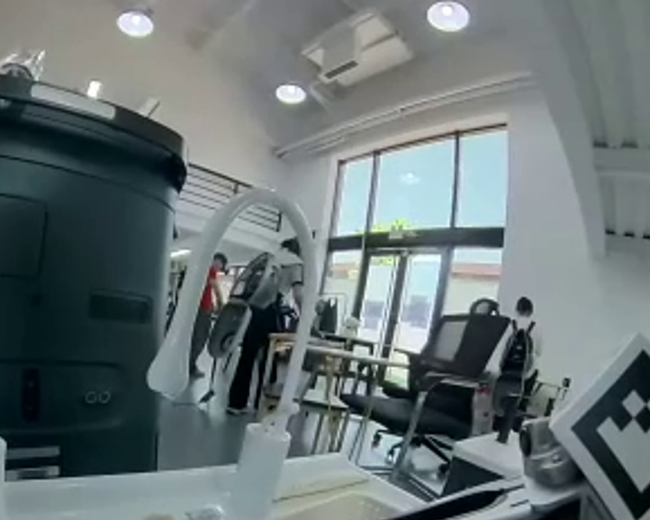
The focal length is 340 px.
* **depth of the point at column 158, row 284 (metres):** 0.59
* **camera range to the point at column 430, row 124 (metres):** 5.65
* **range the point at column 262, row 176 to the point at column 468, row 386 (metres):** 6.00
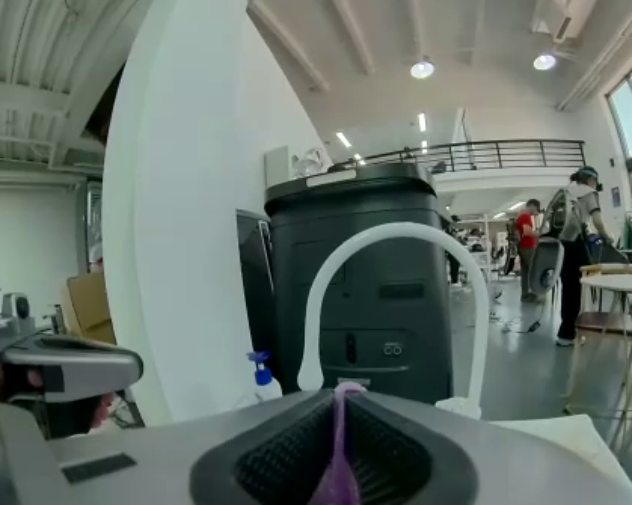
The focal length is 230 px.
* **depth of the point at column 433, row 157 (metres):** 5.14
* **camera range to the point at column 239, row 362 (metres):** 0.48
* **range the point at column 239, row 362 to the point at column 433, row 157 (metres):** 6.21
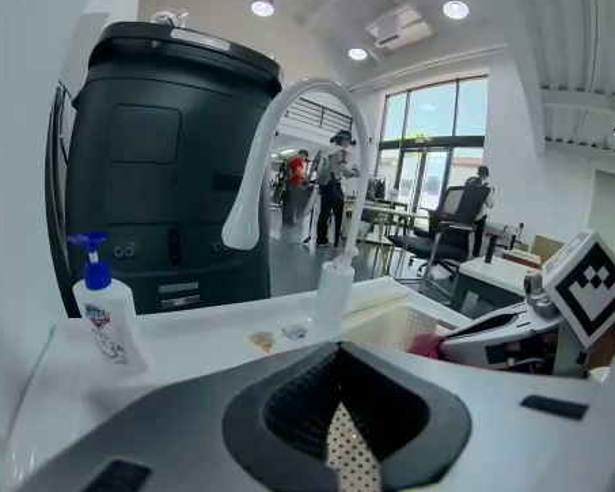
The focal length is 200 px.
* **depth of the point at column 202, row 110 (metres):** 0.39
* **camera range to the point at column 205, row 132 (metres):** 0.42
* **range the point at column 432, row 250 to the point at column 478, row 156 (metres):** 4.13
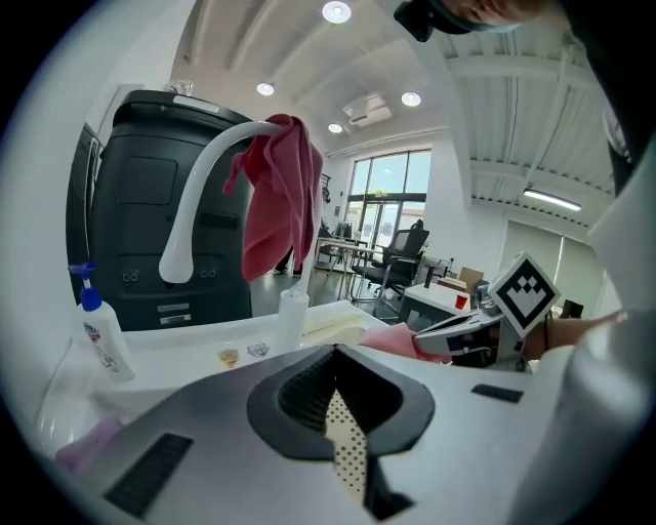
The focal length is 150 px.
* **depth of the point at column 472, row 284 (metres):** 2.95
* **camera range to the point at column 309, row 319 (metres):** 0.37
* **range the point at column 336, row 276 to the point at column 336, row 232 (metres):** 4.62
